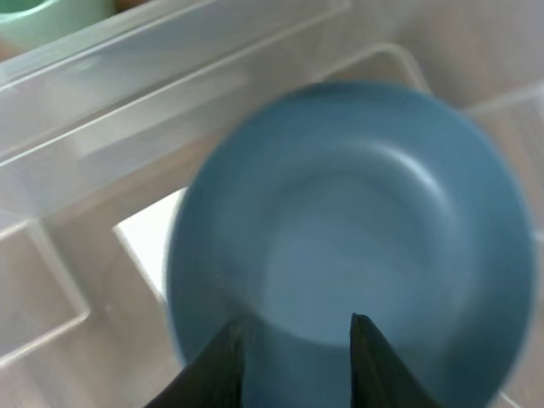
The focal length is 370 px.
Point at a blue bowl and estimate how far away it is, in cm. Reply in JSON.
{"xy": [353, 214], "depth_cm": 23.8}
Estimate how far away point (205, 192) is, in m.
0.196
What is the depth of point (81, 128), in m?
0.161
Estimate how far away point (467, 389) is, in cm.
19.7
